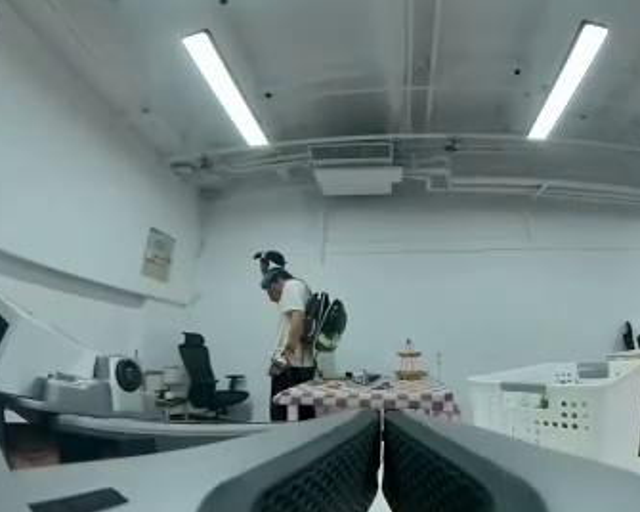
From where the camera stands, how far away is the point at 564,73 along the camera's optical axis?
1338 millimetres

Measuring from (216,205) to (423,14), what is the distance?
341.0 cm

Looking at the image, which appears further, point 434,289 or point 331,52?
point 434,289

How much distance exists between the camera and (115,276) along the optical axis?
8.879 feet

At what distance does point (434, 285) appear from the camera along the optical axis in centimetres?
308.3

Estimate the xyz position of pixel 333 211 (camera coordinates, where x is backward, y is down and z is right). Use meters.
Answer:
(-3.633, -0.568, 0.160)

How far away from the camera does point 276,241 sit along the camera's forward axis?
371.4 centimetres

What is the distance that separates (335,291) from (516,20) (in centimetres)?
331.5

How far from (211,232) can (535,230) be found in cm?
429.9

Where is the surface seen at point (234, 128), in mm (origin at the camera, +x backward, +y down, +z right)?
(-3220, -1451, -1025)

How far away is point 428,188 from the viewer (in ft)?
9.78

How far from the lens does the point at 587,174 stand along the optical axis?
2734 millimetres

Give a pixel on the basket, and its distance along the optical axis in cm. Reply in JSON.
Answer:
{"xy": [562, 407], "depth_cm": 26.6}

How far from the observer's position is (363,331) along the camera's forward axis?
3156 millimetres

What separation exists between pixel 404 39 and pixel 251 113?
4.707 ft

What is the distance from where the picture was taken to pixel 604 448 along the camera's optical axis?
0.21 metres
